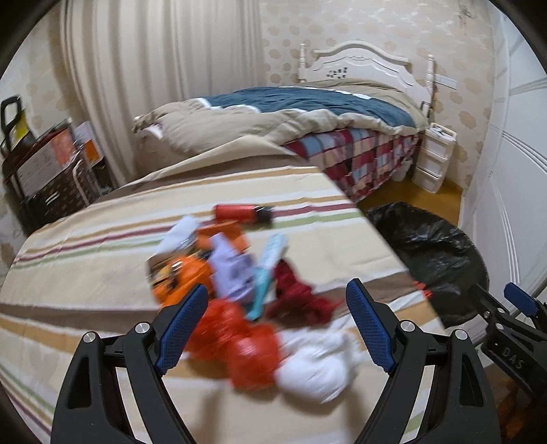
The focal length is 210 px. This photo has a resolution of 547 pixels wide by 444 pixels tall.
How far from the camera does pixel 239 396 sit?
0.112 metres

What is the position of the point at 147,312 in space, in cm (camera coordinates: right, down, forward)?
(-11.9, 7.8, 16.0)

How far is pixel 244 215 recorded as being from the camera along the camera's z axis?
236mm

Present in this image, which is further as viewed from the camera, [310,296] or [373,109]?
[373,109]

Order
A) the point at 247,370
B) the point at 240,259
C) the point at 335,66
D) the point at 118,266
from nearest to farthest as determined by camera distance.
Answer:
the point at 247,370, the point at 240,259, the point at 118,266, the point at 335,66

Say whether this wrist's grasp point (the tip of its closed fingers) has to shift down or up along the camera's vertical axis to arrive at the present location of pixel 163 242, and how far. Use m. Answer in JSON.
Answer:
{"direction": "up", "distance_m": 0.022}

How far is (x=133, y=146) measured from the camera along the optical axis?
4.733 ft

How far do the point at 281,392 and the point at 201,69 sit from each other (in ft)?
7.404

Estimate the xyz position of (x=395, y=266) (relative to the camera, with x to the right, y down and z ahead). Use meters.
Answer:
(0.124, 0.038, 0.188)

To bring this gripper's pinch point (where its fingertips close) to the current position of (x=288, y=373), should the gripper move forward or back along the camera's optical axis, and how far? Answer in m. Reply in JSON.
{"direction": "back", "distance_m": 0.028}

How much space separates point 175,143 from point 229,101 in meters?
0.570

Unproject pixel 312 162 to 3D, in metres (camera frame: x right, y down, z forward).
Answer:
(0.106, -0.187, 0.557)

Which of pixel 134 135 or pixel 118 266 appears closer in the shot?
pixel 118 266

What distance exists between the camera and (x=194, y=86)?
1537mm

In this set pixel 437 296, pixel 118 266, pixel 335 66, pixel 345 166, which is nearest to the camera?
pixel 118 266

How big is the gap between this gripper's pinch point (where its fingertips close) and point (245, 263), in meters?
0.047

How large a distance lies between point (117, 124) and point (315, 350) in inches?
78.59

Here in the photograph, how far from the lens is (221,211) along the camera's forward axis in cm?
23.6

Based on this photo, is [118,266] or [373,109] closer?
[118,266]

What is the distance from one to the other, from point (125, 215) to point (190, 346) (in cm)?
26.4

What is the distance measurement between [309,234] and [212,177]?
202 millimetres

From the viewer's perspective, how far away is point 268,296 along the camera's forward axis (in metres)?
0.175

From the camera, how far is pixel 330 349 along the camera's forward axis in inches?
4.37

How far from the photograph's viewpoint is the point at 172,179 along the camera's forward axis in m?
0.341

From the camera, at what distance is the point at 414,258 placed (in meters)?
0.378

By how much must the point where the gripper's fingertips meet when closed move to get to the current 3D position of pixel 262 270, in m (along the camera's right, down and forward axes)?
(-0.010, 0.002, 0.055)

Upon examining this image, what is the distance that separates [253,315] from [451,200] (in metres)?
2.024
